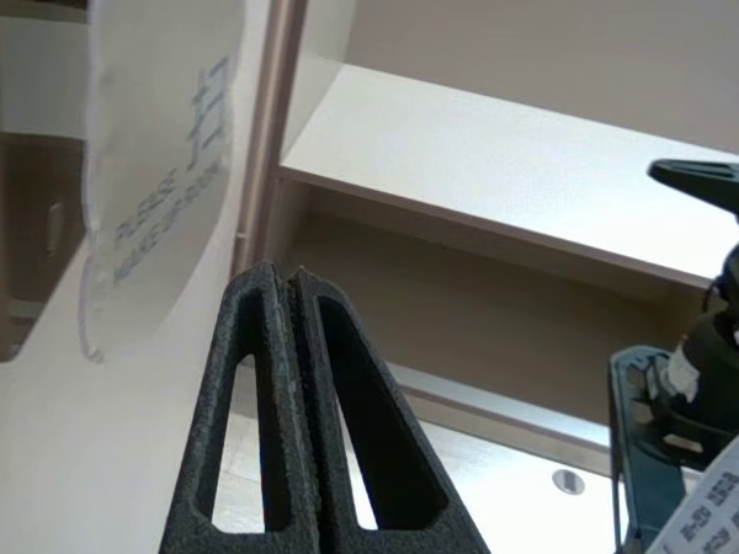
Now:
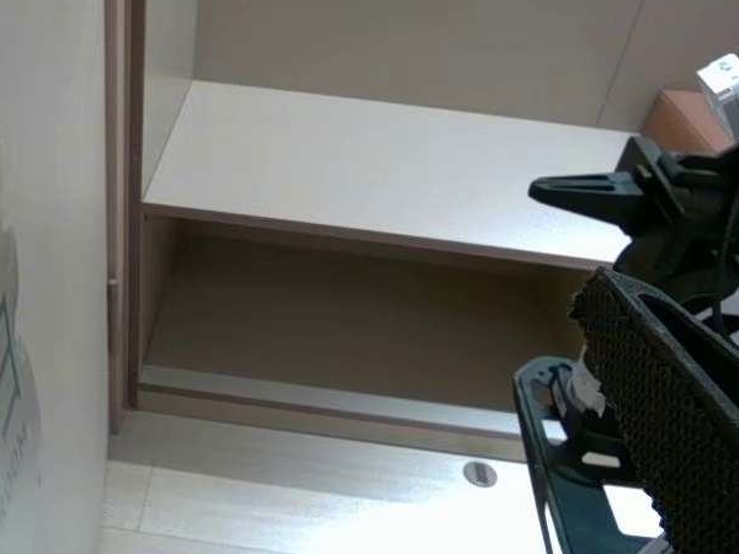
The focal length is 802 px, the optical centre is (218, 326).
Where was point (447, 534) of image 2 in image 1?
[524, 530]
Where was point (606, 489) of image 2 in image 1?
[683, 469]
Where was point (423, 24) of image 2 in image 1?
[581, 30]
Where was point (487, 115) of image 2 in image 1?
[633, 129]
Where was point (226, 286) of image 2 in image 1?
[344, 263]
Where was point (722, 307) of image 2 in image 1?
out of view
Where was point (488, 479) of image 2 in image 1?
[575, 488]
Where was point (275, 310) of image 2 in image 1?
[388, 293]
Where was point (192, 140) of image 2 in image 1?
[334, 117]
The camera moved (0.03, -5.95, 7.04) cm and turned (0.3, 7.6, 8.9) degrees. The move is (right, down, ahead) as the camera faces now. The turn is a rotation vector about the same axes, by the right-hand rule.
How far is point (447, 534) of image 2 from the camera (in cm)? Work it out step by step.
Same point in image 1: (524, 530)
Lens distortion: small
Without the rotation = (524, 530) rotated by (-0.3, -7.6, -8.9) degrees = (435, 486)
Shift in y = 486 - 534 = -48 px
Pixels from centre = 486 - 326 = 160 px
Depth = (focal length * move down - pixels from centre * move ahead) / shift = (802 * (-5.95) - 160 * 7.04) / (-48) = (-4771.9 - 1126.4) / (-48) = -5898.3 / (-48) = 122.9 cm
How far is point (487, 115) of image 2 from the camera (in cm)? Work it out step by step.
Same point in image 1: (633, 129)
Lens distortion: small
Without the rotation = (633, 129) rotated by (-0.3, -7.6, -8.9) degrees = (474, 93)
Shift in y = 93 - 115 = -22 px
Pixels from centre = 93 - 326 = -233 px
Depth = (focal length * move down - pixels from centre * move ahead) / shift = (802 * (-5.95) - (-233) * 7.04) / (-22) = (-4771.9 - (-1640.32)) / (-22) = -3131.58 / (-22) = 142.3 cm
